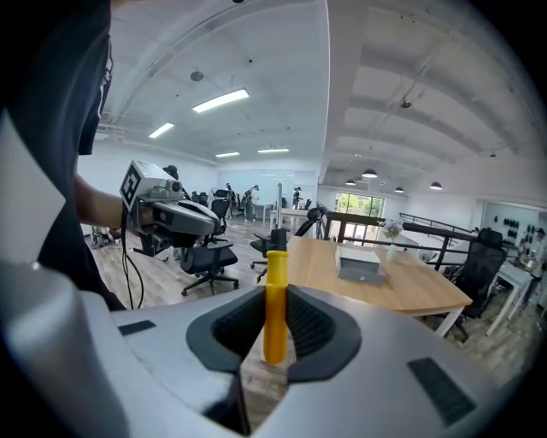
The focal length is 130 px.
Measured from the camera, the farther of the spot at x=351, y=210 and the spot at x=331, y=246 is the spot at x=351, y=210.
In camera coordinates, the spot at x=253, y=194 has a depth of 5.4 metres.
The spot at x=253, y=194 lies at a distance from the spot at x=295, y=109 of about 3.5 metres.
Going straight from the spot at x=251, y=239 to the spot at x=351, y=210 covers 5.4 metres.
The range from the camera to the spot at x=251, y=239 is 3.4 metres.
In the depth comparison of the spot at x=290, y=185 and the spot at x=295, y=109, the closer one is the spot at x=295, y=109.
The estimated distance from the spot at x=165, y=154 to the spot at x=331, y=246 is 6.1 metres.
